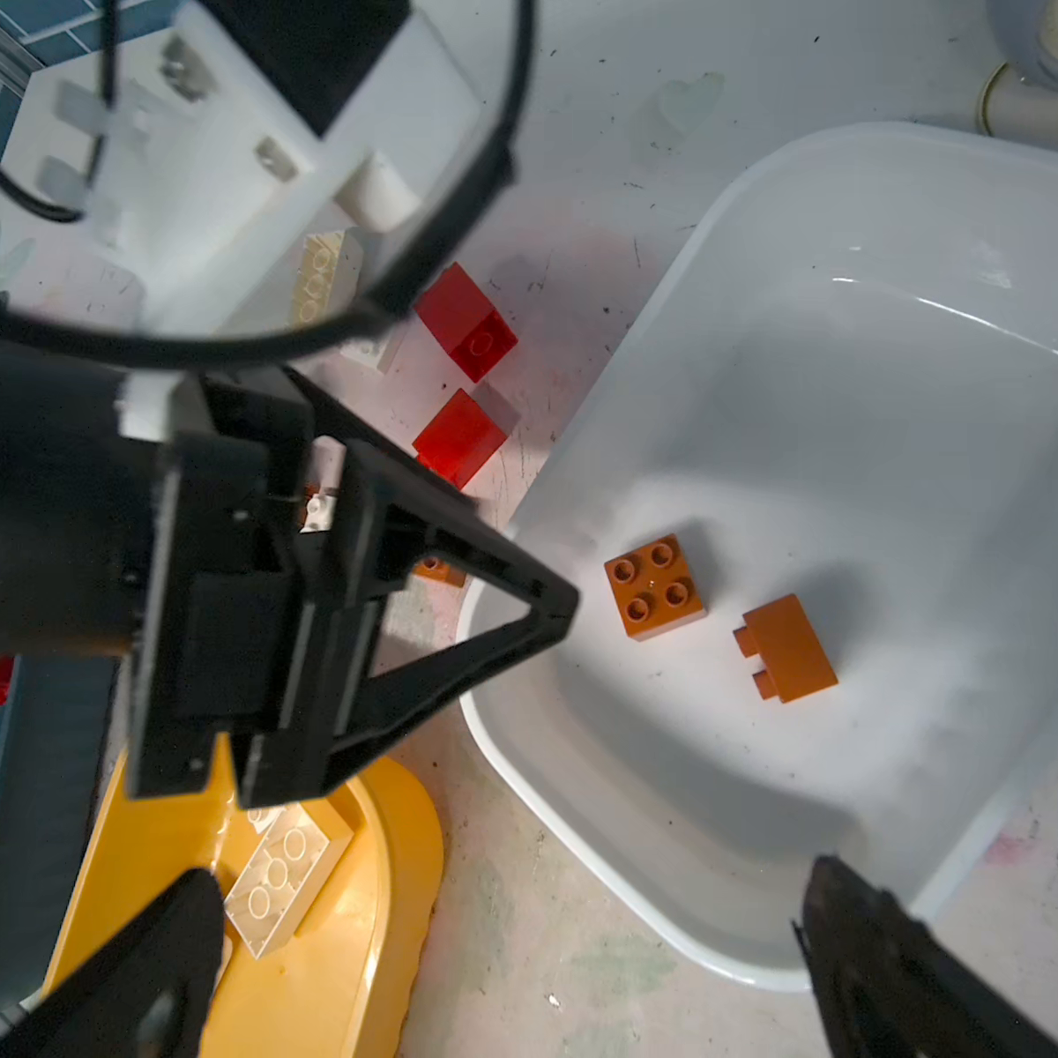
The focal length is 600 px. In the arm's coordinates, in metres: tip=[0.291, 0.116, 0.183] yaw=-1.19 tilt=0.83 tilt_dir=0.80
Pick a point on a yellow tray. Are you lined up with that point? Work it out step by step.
Yellow tray: pixel (308, 1001)
Where the gripper would land if it went straight down: (665, 791)
Error right in the image ≈ -0.177 m
Error up in the image ≈ -0.096 m
Image right, in the arm's axes = (cos(yaw), sin(yaw)) = (cos(-1.19), sin(-1.19)) = (0.372, -0.928)
Image up, in the arm's axes = (-sin(yaw), cos(yaw)) = (0.928, 0.372)
Move = error right × image right + error up × image up = -0.177 × (0.372, -0.928) + (-0.096) × (0.928, 0.372) = (-0.155, 0.129) m
New position = tip + move = (0.291, 0.116) + (-0.155, 0.129) = (0.136, 0.245) m
Distance to move = √((-0.155)² + 0.129²) = 0.202 m
Lined up (within 0.02 m)? 0.202 ≥ 0.02, so no
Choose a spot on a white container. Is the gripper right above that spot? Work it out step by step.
White container: pixel (942, 398)
Where the gripper would land if it went straight down: (665, 791)
Error right in the image ≈ 0.118 m
Error up in the image ≈ 0.139 m
Image right, in the arm's axes = (cos(yaw), sin(yaw)) = (cos(-1.19), sin(-1.19)) = (0.372, -0.928)
Image up, in the arm's axes = (-sin(yaw), cos(yaw)) = (0.928, 0.372)
Move = error right × image right + error up × image up = 0.118 × (0.372, -0.928) + 0.139 × (0.928, 0.372) = (0.173, -0.058) m
New position = tip + move = (0.291, 0.116) + (0.173, -0.058) = (0.464, 0.058) m
Distance to move = √(0.173² + (-0.058)²) = 0.182 m
Lined up (within 0.02 m)? 0.182 ≥ 0.02, so no
